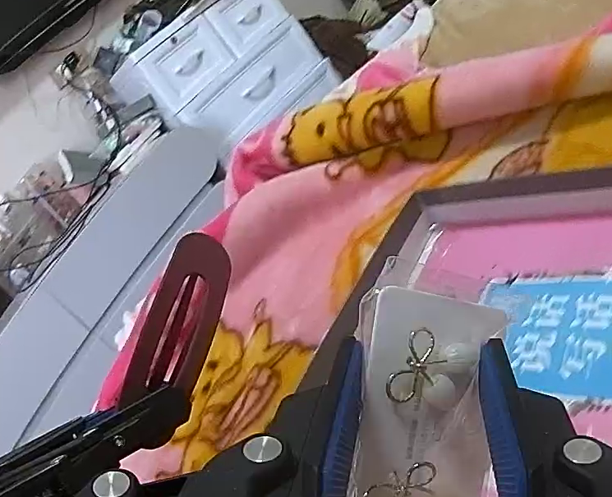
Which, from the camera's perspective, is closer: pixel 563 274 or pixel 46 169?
pixel 563 274

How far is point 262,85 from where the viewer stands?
5.055 ft

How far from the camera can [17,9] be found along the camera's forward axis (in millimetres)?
1267

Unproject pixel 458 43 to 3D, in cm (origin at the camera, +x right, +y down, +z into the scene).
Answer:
(24.1, -34.0, 75.7)

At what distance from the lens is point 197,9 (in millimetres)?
1402

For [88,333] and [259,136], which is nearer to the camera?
[259,136]

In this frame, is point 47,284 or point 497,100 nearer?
point 497,100

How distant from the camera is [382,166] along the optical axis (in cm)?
54.1

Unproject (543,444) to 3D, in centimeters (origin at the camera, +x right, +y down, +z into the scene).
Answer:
(4.0, 3.6, 7.8)

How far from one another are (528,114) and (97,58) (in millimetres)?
1451

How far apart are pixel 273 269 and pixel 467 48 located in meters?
0.471

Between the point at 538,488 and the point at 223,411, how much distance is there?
0.392 metres

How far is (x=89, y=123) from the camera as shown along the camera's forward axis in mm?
1521

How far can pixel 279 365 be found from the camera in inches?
16.92

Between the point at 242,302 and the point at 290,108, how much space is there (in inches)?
45.20

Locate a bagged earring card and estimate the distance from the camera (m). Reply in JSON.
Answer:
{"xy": [426, 413], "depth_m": 0.122}

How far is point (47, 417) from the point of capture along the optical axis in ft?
3.622

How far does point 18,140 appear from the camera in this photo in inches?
54.68
